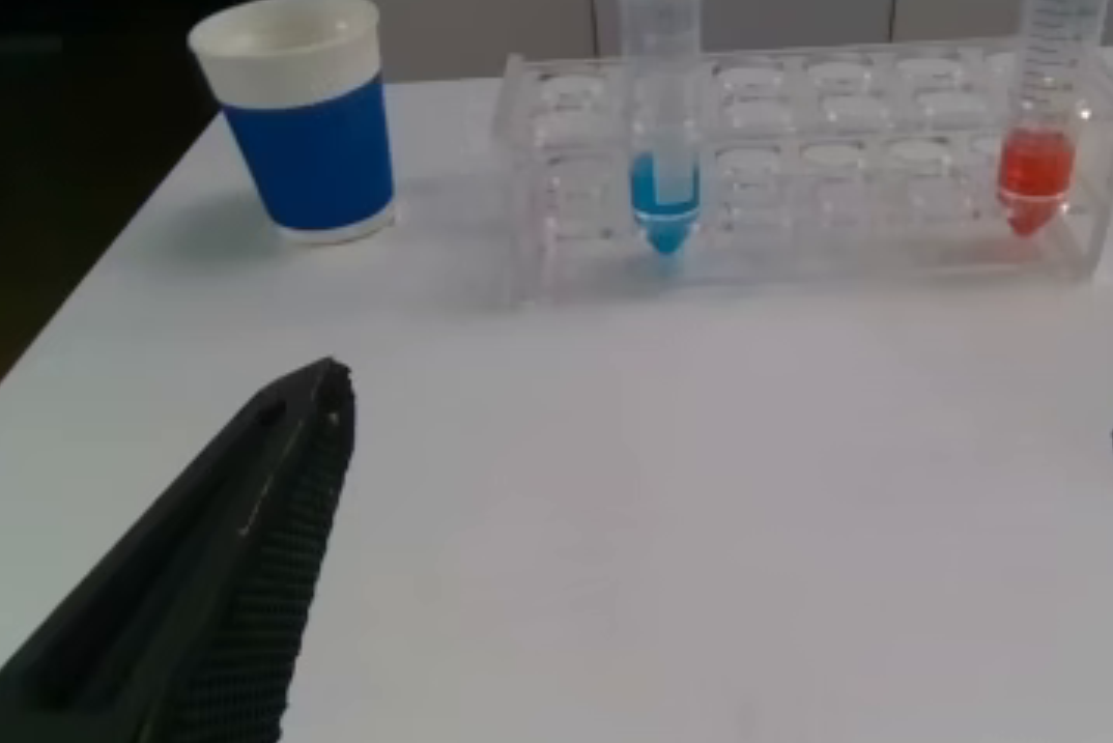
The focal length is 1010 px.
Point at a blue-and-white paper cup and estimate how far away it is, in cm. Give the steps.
Location: (303, 153)
Edge pixels: (232, 125), (384, 111)
Apparent span = √((384 − 232)² + (125 − 111)²) = 153 px
True span ≈ 6.3 cm
Depth = focal length × true span ÷ apparent span = 1010 × 6.3 ÷ 153 = 41.6 cm
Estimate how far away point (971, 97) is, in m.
0.396
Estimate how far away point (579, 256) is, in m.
0.427
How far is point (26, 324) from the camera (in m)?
1.846
